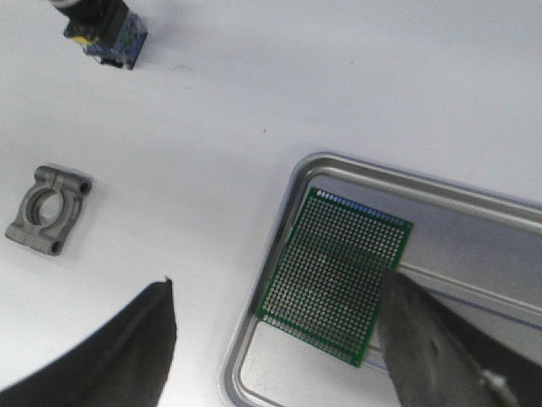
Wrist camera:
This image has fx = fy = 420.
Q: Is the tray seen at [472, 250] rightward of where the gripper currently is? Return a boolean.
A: true
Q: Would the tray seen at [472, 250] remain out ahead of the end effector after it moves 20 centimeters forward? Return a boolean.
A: false
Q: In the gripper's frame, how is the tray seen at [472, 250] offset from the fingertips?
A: 10.2 centimeters right, then 3.3 centimeters down, then 9.6 centimeters forward
